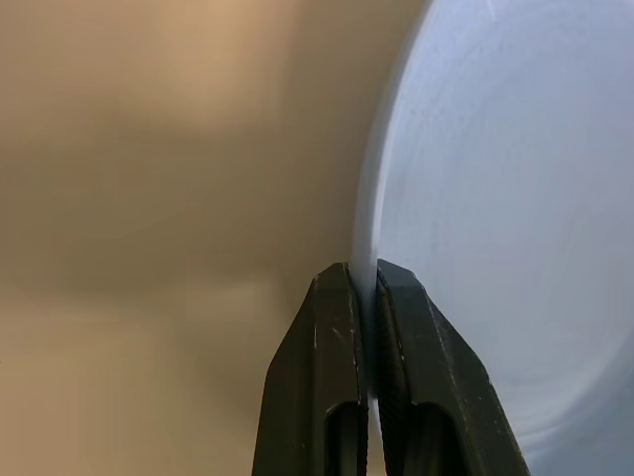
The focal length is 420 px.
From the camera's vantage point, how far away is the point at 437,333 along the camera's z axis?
70 mm

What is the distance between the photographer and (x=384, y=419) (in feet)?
0.229

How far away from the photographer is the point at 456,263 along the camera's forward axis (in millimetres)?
117

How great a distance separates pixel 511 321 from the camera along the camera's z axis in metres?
0.131

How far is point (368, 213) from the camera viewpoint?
3.23 inches

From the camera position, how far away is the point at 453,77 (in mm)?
107

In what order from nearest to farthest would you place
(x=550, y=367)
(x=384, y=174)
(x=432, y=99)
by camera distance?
(x=384, y=174) < (x=432, y=99) < (x=550, y=367)

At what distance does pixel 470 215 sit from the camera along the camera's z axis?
0.117 meters

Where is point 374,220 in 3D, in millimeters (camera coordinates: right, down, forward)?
(11, -3, 82)

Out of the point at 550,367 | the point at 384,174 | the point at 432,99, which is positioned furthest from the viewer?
the point at 550,367

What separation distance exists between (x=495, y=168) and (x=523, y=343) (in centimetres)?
6.1

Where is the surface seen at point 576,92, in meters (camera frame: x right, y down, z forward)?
(0.081, -0.045, 0.127)

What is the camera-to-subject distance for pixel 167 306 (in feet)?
0.339

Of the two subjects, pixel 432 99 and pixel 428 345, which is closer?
pixel 428 345

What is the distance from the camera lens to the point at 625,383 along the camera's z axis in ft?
0.536

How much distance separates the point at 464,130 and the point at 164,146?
0.258 ft

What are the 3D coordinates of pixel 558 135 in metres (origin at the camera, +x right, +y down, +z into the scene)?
(0.075, -0.032, 0.126)

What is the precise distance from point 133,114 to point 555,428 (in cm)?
17.9

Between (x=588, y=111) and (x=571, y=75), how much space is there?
14mm

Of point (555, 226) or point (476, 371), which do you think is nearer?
point (476, 371)

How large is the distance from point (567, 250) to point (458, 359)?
0.297ft
